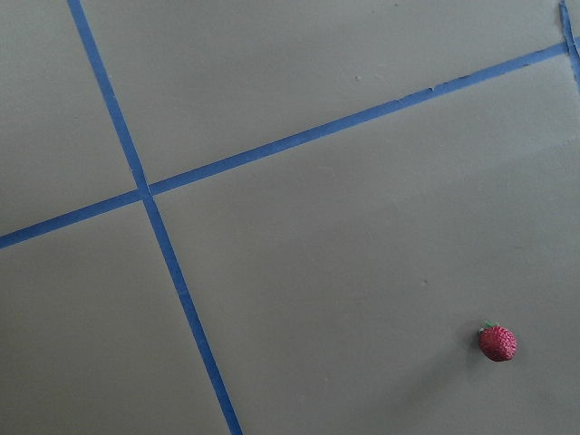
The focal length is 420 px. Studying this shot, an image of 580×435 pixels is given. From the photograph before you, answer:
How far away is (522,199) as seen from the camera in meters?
0.381

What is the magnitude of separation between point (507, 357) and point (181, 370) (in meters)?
0.280

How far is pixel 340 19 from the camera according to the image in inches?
14.33

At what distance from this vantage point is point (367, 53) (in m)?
0.367

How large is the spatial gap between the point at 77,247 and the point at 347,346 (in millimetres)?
251

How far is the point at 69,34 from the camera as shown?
1.154ft

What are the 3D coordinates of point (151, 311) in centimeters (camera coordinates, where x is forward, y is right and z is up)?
(36.7, -12.1, -8.0)

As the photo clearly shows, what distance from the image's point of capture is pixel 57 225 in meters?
0.359

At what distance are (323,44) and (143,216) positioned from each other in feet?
0.704

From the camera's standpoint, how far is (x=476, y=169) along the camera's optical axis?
0.377 m

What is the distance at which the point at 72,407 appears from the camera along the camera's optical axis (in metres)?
0.367

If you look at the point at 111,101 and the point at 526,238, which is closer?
the point at 111,101

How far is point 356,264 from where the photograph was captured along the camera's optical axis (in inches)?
14.79

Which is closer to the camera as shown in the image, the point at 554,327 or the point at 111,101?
the point at 111,101

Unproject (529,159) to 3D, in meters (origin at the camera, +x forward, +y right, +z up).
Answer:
(0.379, 0.216, 0.055)

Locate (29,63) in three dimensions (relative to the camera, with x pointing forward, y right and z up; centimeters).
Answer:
(35.1, -21.8, 13.1)

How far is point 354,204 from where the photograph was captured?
373mm

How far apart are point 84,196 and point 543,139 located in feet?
1.335

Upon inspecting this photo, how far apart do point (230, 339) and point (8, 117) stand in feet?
0.874

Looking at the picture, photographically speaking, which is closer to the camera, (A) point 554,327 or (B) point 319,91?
(B) point 319,91

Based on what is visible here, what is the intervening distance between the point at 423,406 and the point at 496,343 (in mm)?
88
